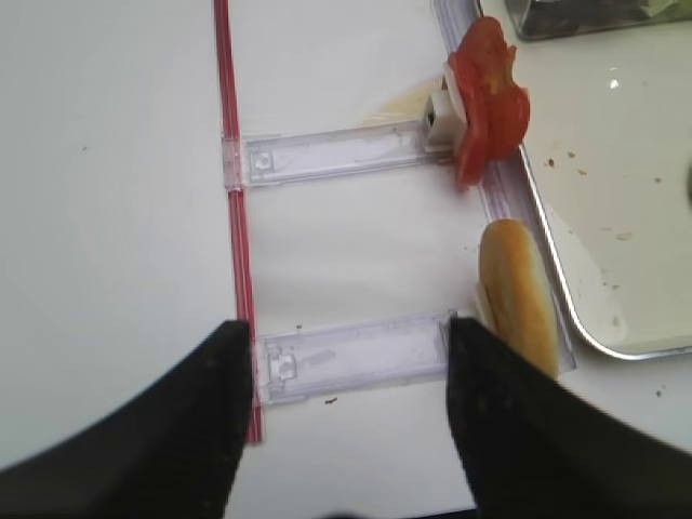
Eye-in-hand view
(1) Work out how far the spot at pixel (507,321) is from the camera's viewpoint. (Unit: cm) Roughly is fine. Write numbers in words.
Solution: Twenty-four centimetres
(2) How far does the spot at pixel (325,199) lie from the point of view of this shot, in cm? Roughly is fine. Write numbers in words.
Solution: Thirty-five centimetres
(3) Depth estimate for the spot at pixel (182,323), please. (Unit: cm) Roughly is fine. Write numbers in words.
Solution: Thirty-two centimetres
(4) Report the depth value at the spot at pixel (394,351). (Unit: cm) Roughly is fine. Write numbers in words.
Solution: Thirty-one centimetres
